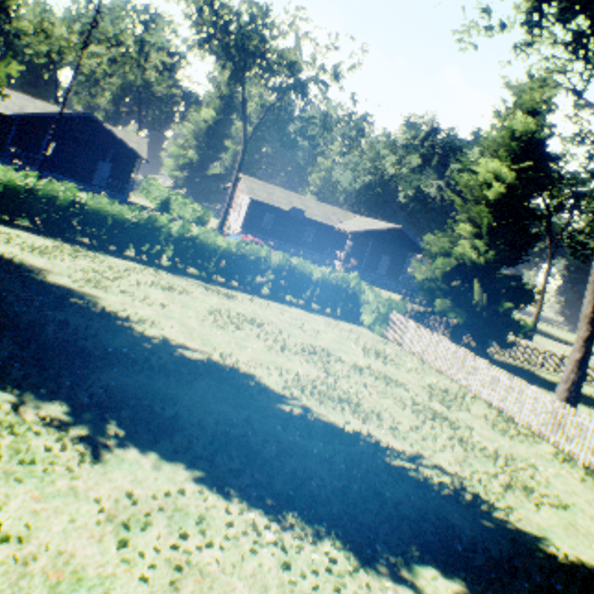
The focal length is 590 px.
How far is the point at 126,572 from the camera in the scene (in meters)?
6.73

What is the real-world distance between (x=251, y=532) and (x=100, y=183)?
45.1 metres

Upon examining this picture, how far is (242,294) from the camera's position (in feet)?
88.6

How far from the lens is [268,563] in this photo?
7.78 m

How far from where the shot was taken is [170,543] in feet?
24.5

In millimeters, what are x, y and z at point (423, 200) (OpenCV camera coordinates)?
(16016, -12537, 73312)

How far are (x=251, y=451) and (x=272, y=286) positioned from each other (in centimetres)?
1856

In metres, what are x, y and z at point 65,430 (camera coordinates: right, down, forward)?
(-3.35, 1.85, 9.09)

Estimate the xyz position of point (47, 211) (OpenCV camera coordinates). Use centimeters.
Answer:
(-1054, -375, 2482)

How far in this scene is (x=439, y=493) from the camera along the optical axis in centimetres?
1183

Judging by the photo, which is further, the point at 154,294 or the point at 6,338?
the point at 154,294

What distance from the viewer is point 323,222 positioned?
209ft

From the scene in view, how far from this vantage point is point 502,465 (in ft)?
49.1

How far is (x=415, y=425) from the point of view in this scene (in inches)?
617

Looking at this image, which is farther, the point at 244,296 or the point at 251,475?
the point at 244,296

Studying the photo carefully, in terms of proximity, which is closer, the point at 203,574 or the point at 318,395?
the point at 203,574

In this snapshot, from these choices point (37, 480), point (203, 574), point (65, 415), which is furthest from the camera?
point (65, 415)

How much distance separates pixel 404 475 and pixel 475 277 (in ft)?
72.8

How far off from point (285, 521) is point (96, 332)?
7.12 metres

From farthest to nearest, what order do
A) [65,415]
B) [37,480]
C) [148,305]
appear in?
[148,305]
[65,415]
[37,480]

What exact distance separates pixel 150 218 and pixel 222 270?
404 centimetres

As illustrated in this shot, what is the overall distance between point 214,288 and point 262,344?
7713mm

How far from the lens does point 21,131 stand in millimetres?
50132
